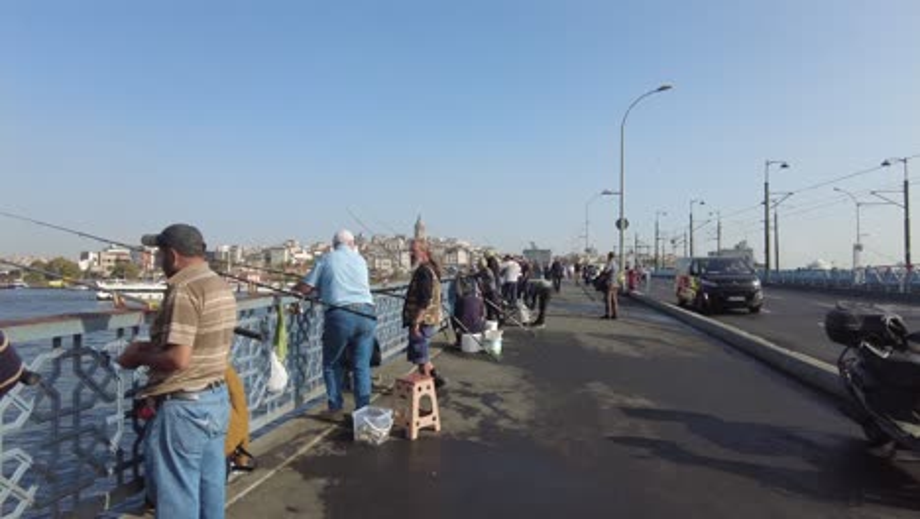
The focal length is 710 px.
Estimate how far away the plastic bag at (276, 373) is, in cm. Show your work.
Edges: (275, 347), (272, 393)
Real size ≈ 37.3 cm
Apparent size = √((275 - 272)² + (393 - 347)²) = 46 px
Depth = focal length × real size / apparent size = 710 × 37.3 / 46 = 575.7 cm
